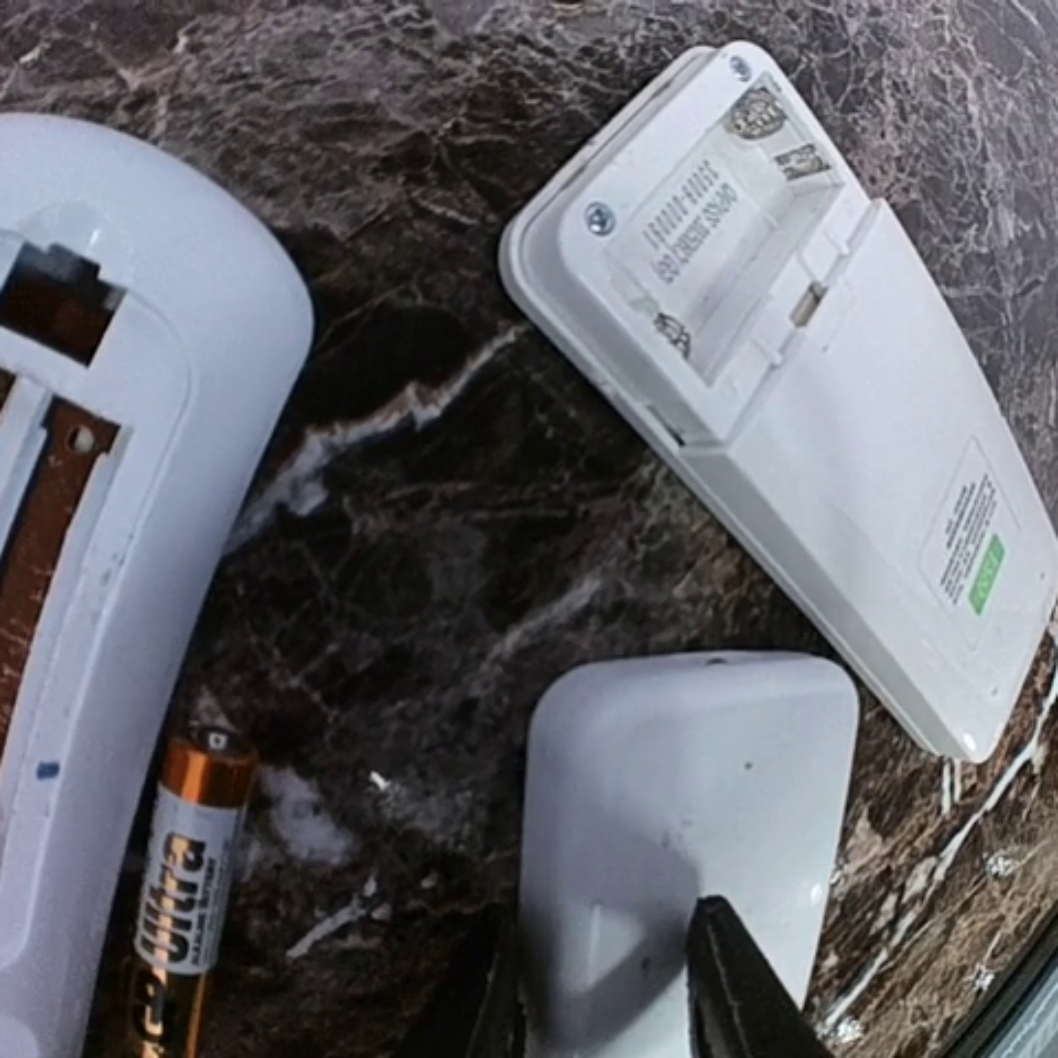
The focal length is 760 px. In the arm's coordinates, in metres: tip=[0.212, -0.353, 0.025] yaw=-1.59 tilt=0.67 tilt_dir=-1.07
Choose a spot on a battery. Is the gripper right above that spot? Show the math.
Battery: at (208, 761)
Going straight down, the gripper lands at: (607, 932)
Gap right in the image ≈ -0.045 m
Gap up in the image ≈ 0.034 m
Image right, in the arm's axes = (cos(yaw), sin(yaw)) = (cos(-1.59), sin(-1.59)) = (-0.019, -1.000)
Image up, in the arm's axes = (-sin(yaw), cos(yaw)) = (1.000, -0.019)
Move = gap right * image right + gap up * image up = -0.045 * (-0.019, -1.000) + 0.034 * (1.000, -0.019) = (0.035, 0.044) m
Goal = tip + move = (0.212, -0.353) + (0.035, 0.044) = (0.247, -0.309) m
Length of the move = sqrt(0.035^2 + 0.044^2) = 0.056 m
Lined up (within 0.02 m)? 0.056 >= 0.02, so no
